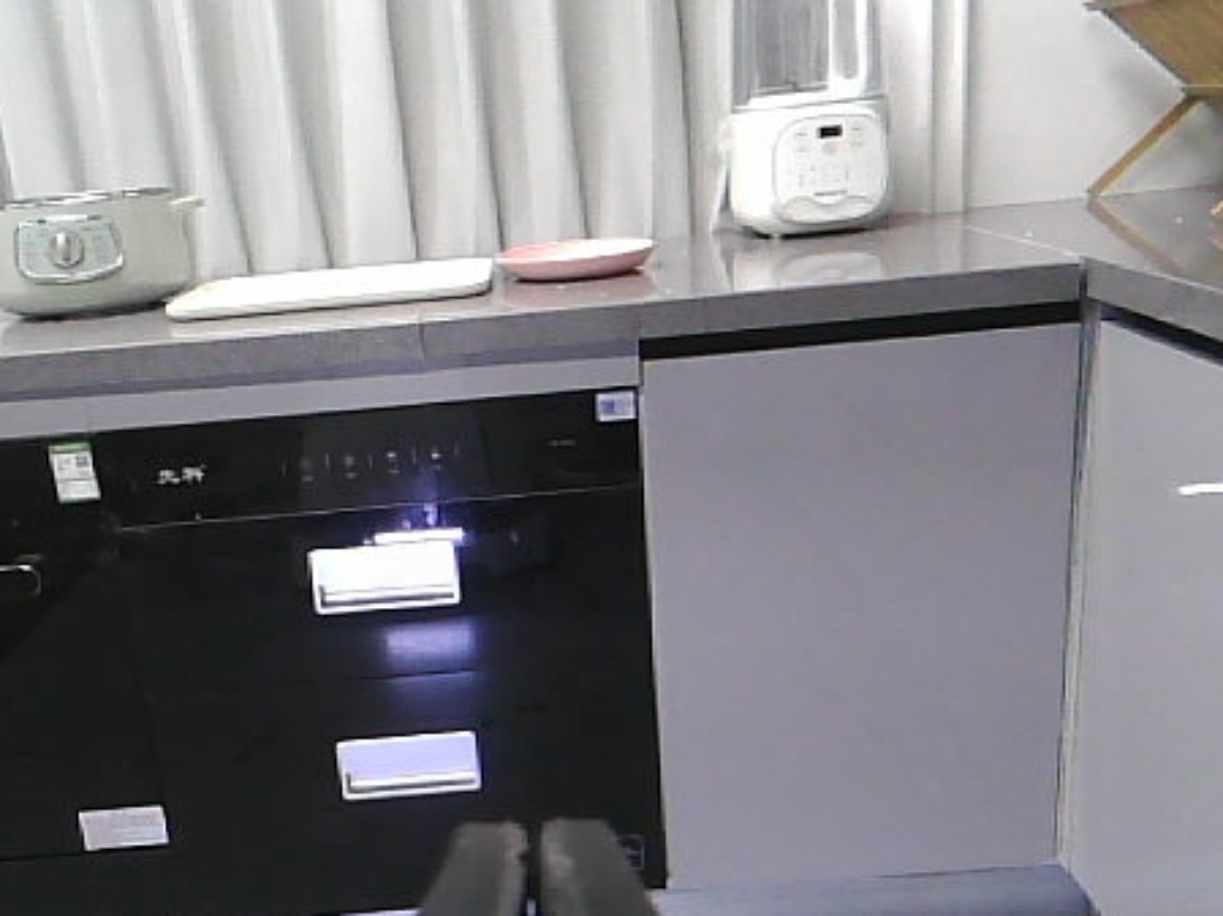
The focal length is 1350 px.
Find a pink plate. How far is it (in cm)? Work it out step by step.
Pixel: (574, 259)
Edges: (501, 265), (650, 253)
Apparent size = sqrt((650 - 501)^2 + (265 - 253)^2) = 149 px
Real size ≈ 17.8 cm
Depth = focal length * real size / apparent size = 1350 * 17.8 / 149 = 161.3 cm
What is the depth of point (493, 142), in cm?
195.9
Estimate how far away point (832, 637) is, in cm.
154.0
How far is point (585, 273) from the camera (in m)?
1.585
